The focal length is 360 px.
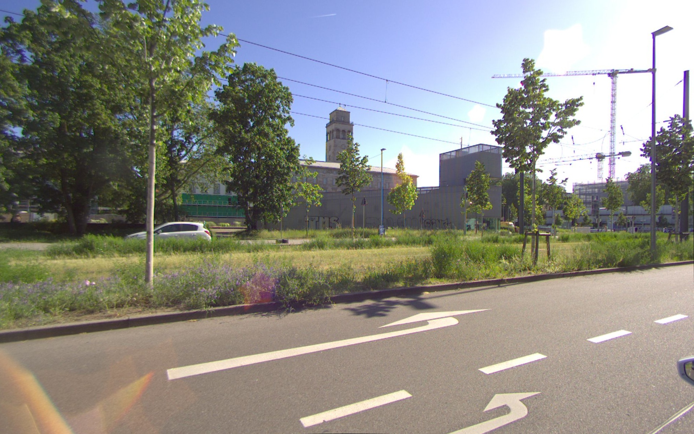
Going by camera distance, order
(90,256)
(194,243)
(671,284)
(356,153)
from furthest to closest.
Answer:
(356,153), (194,243), (90,256), (671,284)

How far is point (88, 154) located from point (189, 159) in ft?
60.4

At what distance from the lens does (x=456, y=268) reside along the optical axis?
871 centimetres

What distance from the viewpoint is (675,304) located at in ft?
20.7

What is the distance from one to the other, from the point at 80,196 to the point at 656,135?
1439 inches

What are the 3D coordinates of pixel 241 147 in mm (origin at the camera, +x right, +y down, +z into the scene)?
(-10462, -6715, 34365)

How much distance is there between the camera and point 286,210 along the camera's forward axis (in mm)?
41244

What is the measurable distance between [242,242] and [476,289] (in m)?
10.5

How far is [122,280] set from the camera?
671 cm

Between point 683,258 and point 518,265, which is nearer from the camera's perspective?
point 518,265

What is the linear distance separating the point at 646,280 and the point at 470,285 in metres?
4.76

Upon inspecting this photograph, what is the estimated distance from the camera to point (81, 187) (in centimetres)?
2824

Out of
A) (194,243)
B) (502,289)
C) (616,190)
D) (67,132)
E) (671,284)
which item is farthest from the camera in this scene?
(616,190)

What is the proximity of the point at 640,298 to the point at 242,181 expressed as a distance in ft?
101

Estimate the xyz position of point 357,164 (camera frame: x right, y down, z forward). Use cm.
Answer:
(46, -308, 2064)

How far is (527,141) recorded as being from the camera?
34.9 feet

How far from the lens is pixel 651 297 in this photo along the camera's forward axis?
22.6ft

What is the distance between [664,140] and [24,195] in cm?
3968

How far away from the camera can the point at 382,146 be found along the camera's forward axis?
120ft

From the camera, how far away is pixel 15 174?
2208 centimetres

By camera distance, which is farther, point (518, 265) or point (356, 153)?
point (356, 153)

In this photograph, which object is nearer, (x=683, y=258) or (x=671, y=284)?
(x=671, y=284)

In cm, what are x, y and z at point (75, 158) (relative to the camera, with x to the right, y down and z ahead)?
(-2201, -474, 2853)
